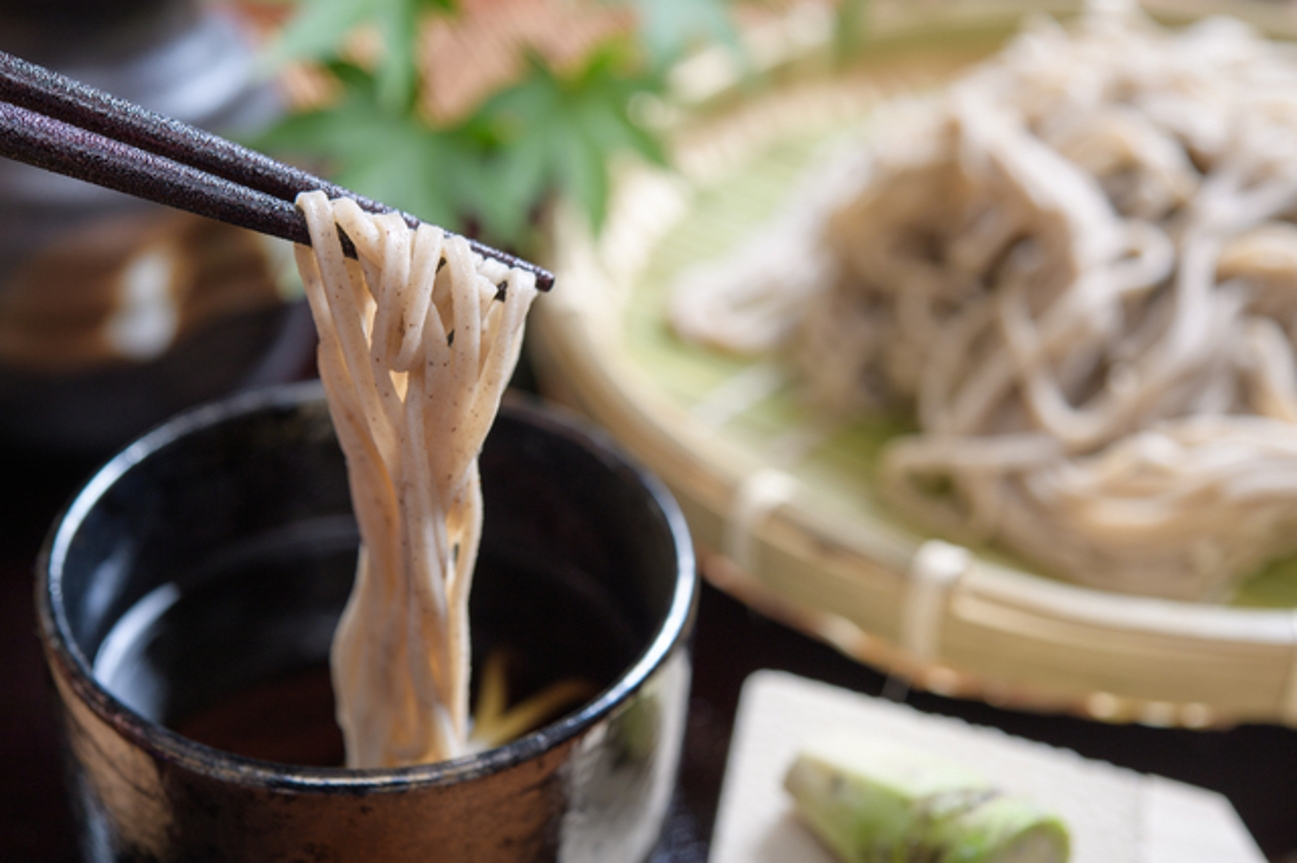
How long would the bowl rim seen at (347, 776) be if I held it up to a ruler? Answer in inches. Roughly is fine.
3
Camera-to-bowl rim seen at (347, 776) range? Answer in inches. Roughly is fine.
9
